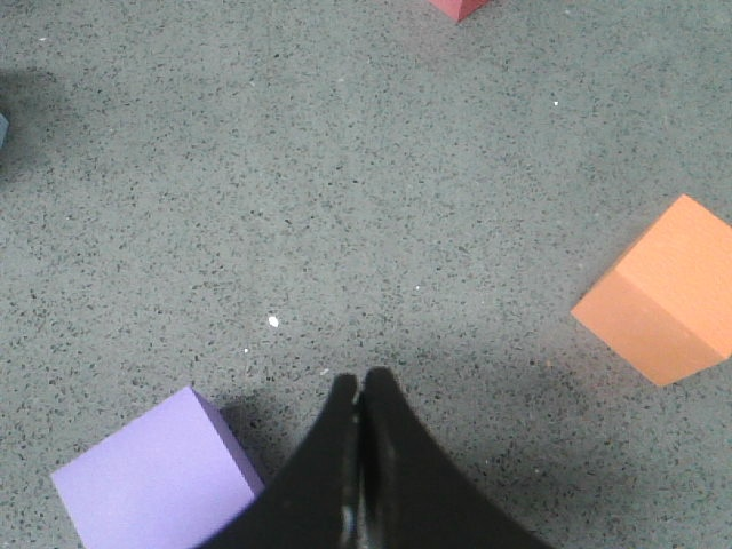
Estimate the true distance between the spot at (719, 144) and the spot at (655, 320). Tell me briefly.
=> roughly 6.9 inches
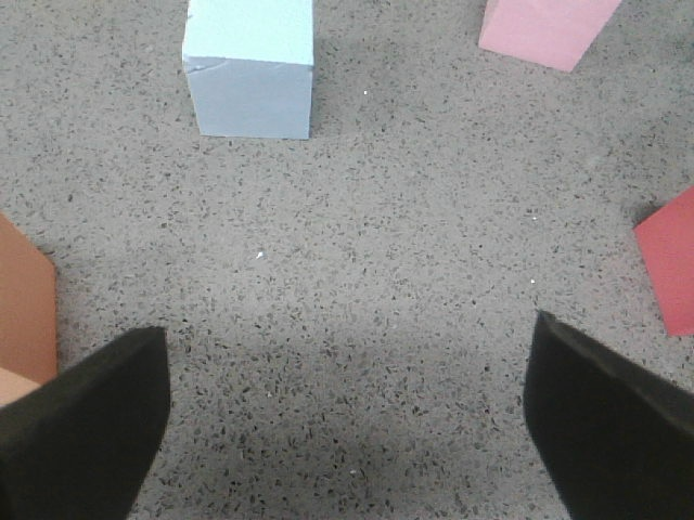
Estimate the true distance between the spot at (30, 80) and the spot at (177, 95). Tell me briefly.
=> roughly 3.1 inches
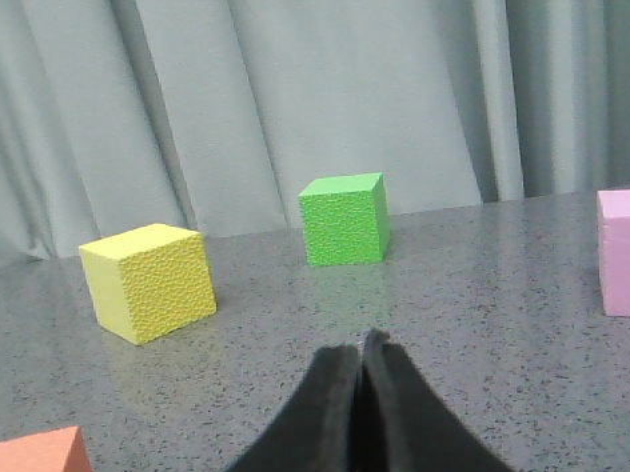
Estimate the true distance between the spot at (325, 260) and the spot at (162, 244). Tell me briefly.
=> roughly 5.6 inches
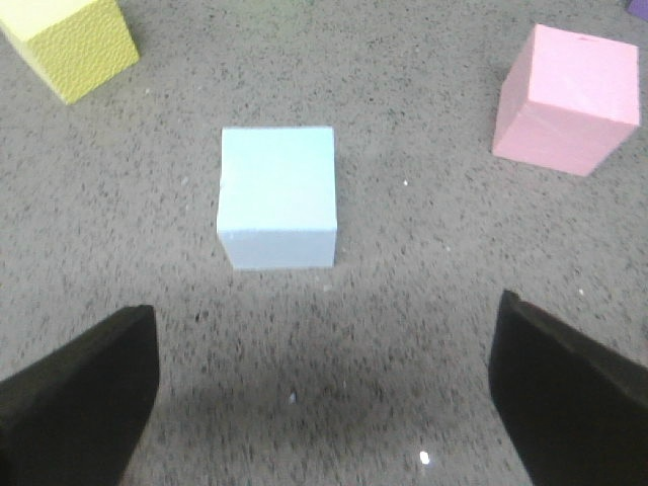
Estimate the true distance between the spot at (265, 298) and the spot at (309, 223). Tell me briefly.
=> roughly 2.7 inches
